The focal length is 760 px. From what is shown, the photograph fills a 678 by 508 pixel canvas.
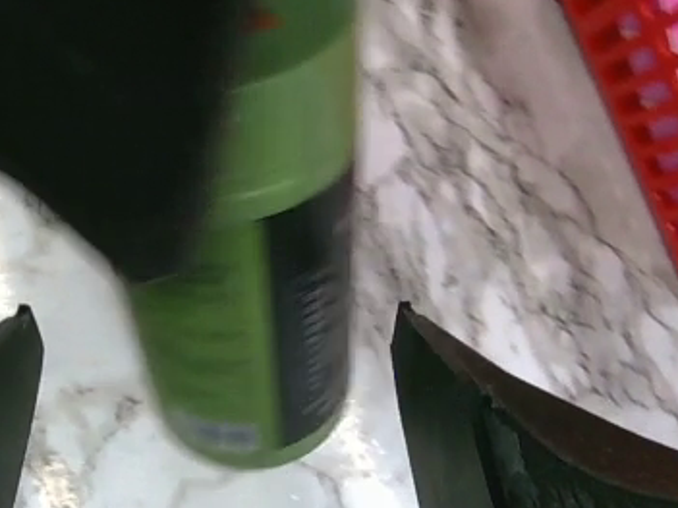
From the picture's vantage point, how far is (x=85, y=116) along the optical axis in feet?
0.28

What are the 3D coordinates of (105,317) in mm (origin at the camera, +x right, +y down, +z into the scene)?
(-101, 28, 319)

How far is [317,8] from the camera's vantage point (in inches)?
4.34

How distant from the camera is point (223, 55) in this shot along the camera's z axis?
0.262 feet

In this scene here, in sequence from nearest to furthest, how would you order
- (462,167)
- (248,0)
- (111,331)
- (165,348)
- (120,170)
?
(248,0) → (120,170) → (165,348) → (111,331) → (462,167)

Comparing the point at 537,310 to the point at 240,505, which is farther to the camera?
the point at 537,310

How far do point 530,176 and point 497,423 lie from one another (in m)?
0.27

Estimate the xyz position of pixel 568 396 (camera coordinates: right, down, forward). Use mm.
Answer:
(100, 62, 348)

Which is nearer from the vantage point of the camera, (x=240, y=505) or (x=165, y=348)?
(x=165, y=348)

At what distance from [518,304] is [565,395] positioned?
44 mm

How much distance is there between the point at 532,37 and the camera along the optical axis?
1.173 feet

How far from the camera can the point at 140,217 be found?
102 mm

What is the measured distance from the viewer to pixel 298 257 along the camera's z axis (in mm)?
126

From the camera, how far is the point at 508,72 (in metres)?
0.35

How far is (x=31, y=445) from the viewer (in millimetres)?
310

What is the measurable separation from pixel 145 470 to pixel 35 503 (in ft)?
0.16

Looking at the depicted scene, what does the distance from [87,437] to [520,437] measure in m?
0.26

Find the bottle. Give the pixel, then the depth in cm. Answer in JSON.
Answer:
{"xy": [269, 269], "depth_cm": 12.5}
